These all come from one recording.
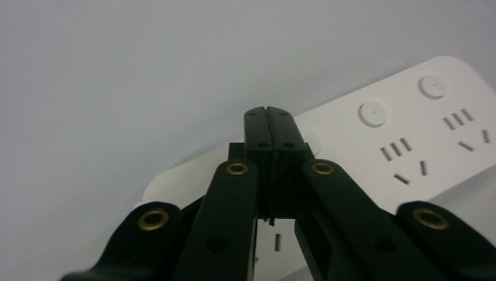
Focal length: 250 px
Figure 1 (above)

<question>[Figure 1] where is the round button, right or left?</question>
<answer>Right.</answer>
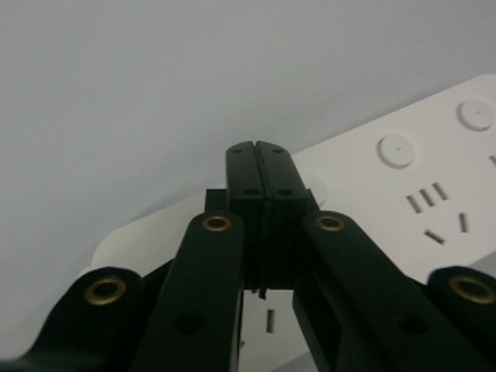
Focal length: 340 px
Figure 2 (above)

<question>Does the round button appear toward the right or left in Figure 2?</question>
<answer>Right.</answer>
